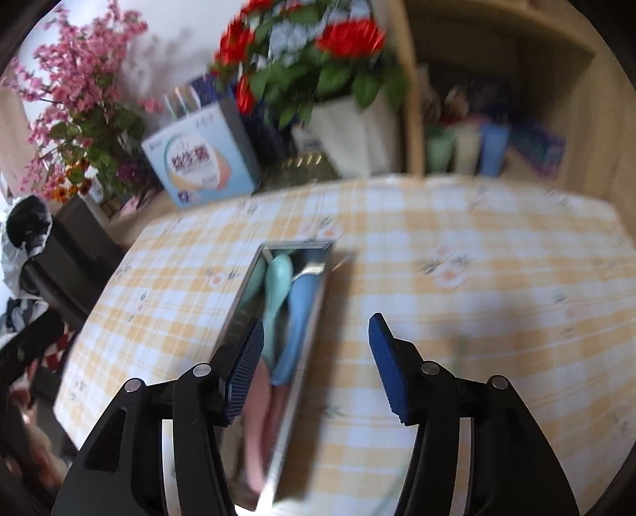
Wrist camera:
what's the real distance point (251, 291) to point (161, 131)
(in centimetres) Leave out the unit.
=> 49.7
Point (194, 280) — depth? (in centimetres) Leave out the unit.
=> 35.6
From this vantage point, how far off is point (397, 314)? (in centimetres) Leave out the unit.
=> 24.0
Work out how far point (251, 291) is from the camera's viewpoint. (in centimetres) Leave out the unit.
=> 27.3
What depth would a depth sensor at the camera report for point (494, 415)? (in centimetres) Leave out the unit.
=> 4.7
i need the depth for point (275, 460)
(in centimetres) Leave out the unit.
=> 13.6
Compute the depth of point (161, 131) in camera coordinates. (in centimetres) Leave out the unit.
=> 45.1
